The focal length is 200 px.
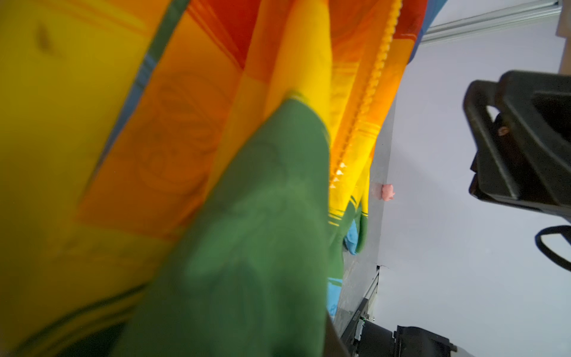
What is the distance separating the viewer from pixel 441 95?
619 millimetres

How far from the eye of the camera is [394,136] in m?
0.660

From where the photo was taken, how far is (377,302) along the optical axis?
66.5cm

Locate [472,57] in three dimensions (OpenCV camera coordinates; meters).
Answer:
(0.542, -0.328, 0.592)

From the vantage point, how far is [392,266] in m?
0.637

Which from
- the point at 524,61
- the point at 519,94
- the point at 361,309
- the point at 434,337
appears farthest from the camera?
the point at 524,61

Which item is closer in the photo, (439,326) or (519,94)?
(519,94)

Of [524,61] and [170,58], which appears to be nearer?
[170,58]

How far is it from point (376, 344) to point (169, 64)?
1.472ft

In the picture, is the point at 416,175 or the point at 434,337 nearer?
the point at 434,337

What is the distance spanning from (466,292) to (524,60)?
0.605 m

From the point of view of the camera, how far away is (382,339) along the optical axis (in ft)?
1.114

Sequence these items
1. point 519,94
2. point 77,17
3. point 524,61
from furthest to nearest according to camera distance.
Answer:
1. point 524,61
2. point 519,94
3. point 77,17

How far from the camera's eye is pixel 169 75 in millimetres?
61

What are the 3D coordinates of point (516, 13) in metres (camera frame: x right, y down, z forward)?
(0.608, -0.407, 0.534)

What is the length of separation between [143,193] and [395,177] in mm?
699

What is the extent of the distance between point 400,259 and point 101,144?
73.9 centimetres

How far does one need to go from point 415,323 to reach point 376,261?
0.801 ft

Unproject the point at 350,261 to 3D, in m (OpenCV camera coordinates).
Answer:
(0.097, 0.127, 0.318)

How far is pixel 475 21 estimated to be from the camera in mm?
581

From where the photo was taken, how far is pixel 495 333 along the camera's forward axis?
516 mm

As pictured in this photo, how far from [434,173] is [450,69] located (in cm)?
30.5

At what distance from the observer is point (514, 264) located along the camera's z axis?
503 millimetres
